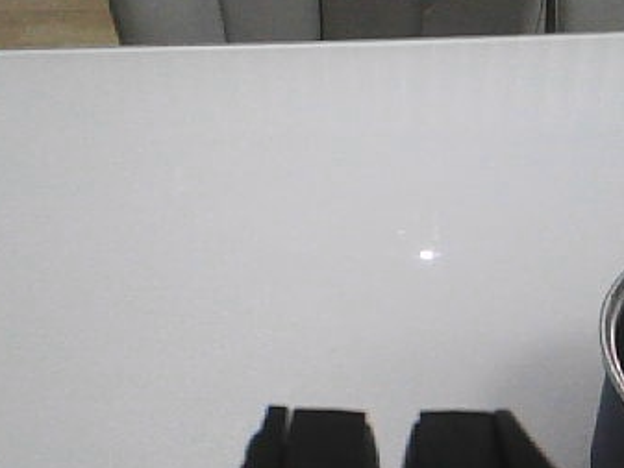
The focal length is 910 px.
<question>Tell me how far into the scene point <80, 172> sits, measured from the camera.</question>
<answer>689 millimetres</answer>
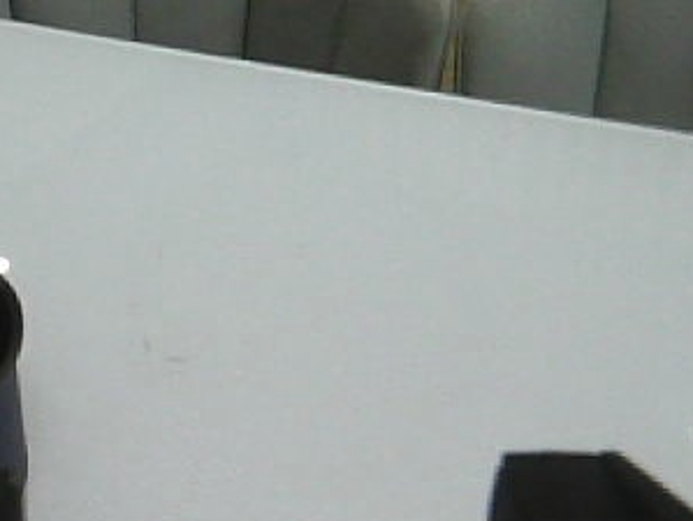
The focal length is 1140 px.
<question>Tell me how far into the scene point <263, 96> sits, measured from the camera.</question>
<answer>891 millimetres</answer>
